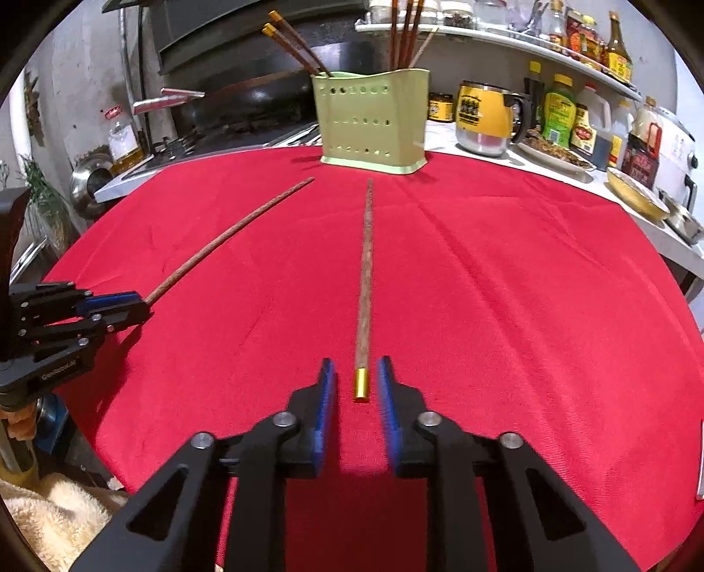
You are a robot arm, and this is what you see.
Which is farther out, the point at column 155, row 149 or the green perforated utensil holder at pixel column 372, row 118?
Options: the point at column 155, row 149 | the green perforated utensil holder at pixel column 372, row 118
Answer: the point at column 155, row 149
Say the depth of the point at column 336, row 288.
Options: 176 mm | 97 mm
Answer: 176 mm
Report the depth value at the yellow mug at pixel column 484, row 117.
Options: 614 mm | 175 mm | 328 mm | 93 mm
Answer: 328 mm
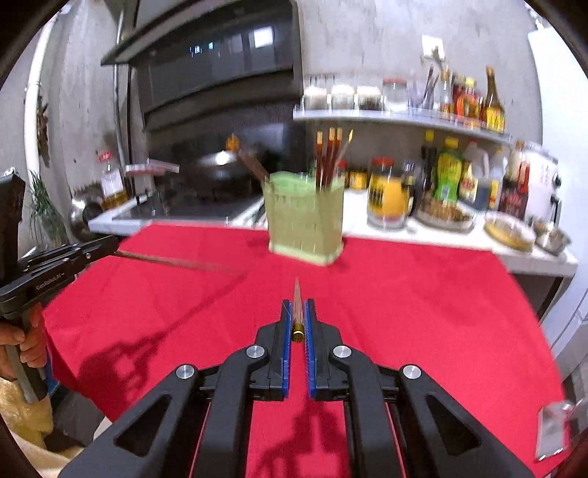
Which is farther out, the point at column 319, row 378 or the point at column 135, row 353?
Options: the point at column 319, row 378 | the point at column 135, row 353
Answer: the point at column 135, row 353
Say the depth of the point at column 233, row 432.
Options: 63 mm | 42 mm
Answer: 42 mm
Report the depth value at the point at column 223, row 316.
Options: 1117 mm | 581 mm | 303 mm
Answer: 303 mm
